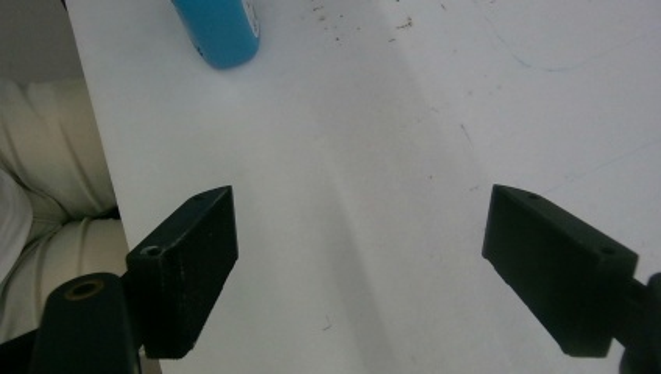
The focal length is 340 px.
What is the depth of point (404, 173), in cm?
22.6
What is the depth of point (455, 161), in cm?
22.7
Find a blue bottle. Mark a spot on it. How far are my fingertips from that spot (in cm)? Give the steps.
Where the fingertips would meet: pixel (356, 206), depth ≈ 11.2 cm
Blue bottle: pixel (222, 24), depth ≈ 20.7 cm
Ahead = object depth - fingertip depth = 20.7 - 11.2 = 9.5 cm
Right of the fingertips ≈ -7.5 cm
Down from the fingertips ≈ -10.6 cm
Distance = √(ahead² + right² + down²) = √(9.5² + (-7.5)² + (-10.6)²) = 16.1 cm
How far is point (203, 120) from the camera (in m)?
0.242
